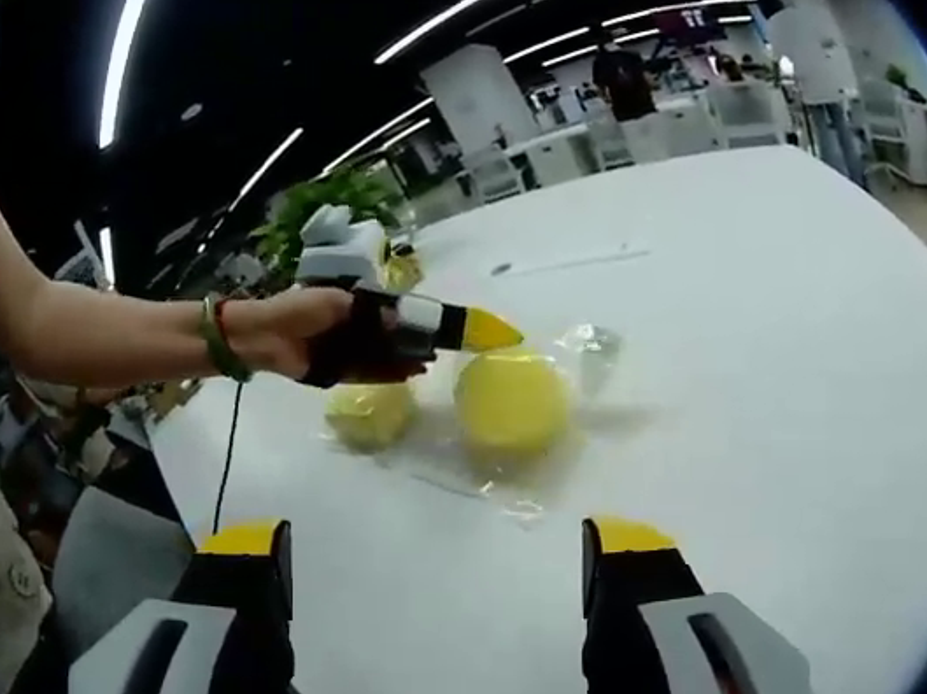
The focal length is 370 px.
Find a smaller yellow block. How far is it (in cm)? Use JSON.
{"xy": [370, 412], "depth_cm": 34.8}
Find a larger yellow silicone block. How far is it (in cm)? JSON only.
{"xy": [512, 402], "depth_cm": 26.0}
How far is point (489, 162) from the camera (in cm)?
308.4
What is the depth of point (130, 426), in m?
1.102
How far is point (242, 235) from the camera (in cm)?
512.4
